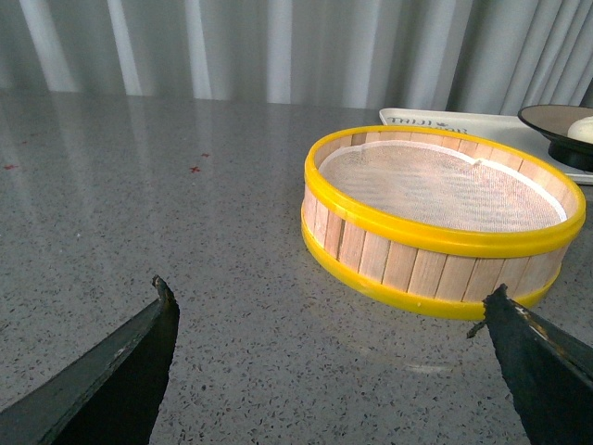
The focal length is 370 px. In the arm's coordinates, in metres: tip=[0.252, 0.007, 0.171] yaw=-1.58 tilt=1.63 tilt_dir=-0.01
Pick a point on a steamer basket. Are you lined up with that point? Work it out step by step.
Steamer basket: at (429, 269)
Where the gripper would land if it went straight down: below the picture
Error right in the picture ≈ 0.079 m
Error up in the picture ≈ 0.120 m
Picture right, in the arm's axes = (cos(yaw), sin(yaw)) = (cos(-1.58), sin(-1.58)) = (-0.009, -1.000)
Picture up, in the arm's axes = (-sin(yaw), cos(yaw)) = (1.000, -0.009)
Move = error right × picture right + error up × picture up = 0.079 × (-0.009, -1.000) + 0.120 × (1.000, -0.009) = (0.119, -0.080) m
New position = tip + move = (0.252, 0.007) + (0.119, -0.080) = (0.371, -0.073) m
Distance to move = √(0.119² + (-0.080)²) = 0.143 m
Lined up (within 0.02 m)? 0.143 ≥ 0.02, so no
